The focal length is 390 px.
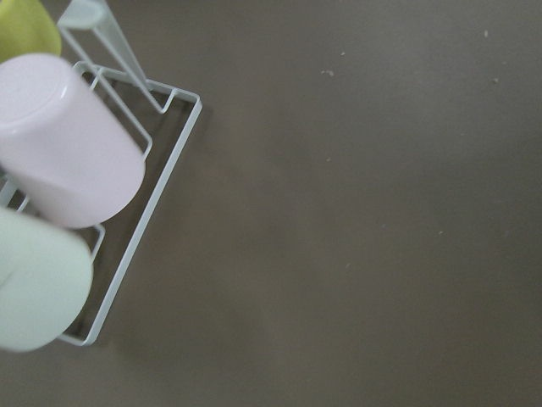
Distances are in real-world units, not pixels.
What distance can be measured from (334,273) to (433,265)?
8.2cm

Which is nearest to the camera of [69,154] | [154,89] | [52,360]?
[69,154]

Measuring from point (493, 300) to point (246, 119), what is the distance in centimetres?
26.5

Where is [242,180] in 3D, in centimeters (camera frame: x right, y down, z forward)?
(-2.6, -2.3, 35.7)

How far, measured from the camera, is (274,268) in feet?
1.09

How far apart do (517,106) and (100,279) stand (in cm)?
41.1

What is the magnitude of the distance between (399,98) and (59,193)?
303 mm

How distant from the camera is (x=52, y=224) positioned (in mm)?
253

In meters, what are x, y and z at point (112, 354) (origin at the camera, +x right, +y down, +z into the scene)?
(-0.127, 0.118, 0.315)

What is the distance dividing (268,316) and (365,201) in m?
0.13

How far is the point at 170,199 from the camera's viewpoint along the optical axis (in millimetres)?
353

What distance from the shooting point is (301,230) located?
0.34 m

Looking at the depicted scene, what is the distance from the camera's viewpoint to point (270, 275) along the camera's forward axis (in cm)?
33.0

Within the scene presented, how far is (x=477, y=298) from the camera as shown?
1.050ft

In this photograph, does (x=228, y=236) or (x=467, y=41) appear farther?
(x=467, y=41)

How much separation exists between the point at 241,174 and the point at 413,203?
0.507 feet

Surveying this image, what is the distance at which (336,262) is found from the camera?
1.089 ft

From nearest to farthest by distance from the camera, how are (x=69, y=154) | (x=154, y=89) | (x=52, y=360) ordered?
(x=69, y=154)
(x=52, y=360)
(x=154, y=89)

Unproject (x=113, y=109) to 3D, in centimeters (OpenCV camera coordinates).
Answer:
(-15.3, -9.3, 38.1)

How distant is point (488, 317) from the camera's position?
315 mm

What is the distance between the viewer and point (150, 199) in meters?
0.35

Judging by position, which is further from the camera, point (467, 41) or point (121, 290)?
point (467, 41)
